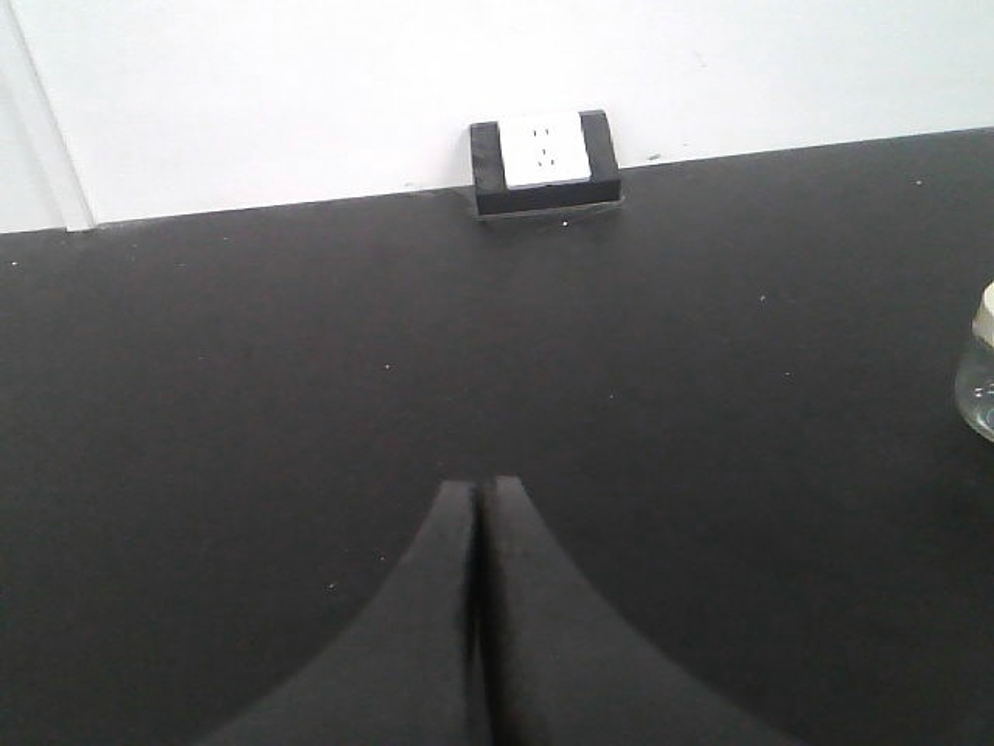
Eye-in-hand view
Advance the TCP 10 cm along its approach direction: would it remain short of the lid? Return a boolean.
true
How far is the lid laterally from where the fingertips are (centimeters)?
27.7 right
